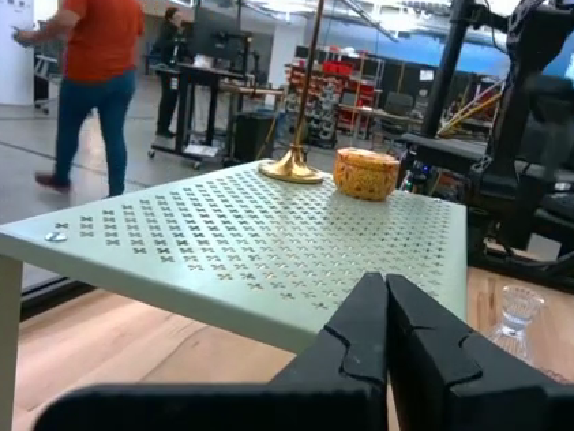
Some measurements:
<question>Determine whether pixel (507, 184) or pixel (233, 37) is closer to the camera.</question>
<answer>Pixel (507, 184).</answer>
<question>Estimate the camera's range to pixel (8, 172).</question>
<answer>127.0 inches.</answer>
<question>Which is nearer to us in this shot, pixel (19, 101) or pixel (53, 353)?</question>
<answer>Pixel (53, 353).</answer>
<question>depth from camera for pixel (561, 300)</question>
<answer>26.0 inches.</answer>
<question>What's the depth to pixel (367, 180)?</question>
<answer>15.9 inches.</answer>
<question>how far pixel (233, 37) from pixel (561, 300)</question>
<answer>138.9 inches.</answer>
